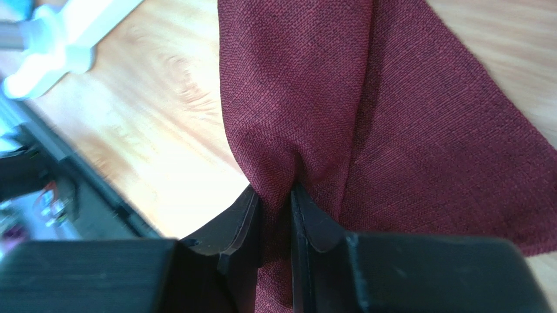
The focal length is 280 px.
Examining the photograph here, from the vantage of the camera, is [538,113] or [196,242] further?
[538,113]

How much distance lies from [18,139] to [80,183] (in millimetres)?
187

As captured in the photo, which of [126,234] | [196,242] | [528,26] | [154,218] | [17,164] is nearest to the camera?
[196,242]

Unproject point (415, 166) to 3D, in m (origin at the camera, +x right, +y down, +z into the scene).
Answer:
(0.061, 0.005, 0.121)

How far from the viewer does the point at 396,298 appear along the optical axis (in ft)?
0.097

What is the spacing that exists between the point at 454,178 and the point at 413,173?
0.051 feet

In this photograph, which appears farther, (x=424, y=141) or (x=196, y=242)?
(x=424, y=141)

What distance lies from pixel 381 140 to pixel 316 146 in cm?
3.1

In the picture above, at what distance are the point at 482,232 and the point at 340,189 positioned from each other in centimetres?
6.0

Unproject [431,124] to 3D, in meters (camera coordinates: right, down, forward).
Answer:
(0.064, -0.013, 0.114)

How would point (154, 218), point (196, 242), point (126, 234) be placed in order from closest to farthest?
point (196, 242), point (154, 218), point (126, 234)

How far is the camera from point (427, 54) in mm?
109

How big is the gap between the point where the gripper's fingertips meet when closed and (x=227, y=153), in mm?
60

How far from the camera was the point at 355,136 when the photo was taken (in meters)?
0.131

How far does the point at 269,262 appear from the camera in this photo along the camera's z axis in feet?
0.417

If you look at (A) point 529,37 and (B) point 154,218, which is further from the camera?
(B) point 154,218

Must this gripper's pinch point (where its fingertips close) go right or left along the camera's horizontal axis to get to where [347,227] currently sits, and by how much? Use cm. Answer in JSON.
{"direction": "right", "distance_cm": 3.9}

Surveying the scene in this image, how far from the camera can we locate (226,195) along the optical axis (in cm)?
20.8

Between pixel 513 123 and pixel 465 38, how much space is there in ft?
0.118

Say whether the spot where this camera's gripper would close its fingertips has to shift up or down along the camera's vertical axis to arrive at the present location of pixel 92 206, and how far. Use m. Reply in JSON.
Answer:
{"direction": "down", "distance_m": 0.050}

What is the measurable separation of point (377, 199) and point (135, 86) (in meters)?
0.218

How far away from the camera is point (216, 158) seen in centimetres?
20.4

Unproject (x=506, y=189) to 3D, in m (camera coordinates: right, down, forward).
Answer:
(0.088, 0.013, 0.105)

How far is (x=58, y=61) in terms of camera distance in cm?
26.0

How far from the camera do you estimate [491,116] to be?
0.103 meters

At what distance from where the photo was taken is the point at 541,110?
0.097 meters

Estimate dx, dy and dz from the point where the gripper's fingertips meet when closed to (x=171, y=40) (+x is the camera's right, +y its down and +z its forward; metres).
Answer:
(-0.074, -0.100, 0.051)
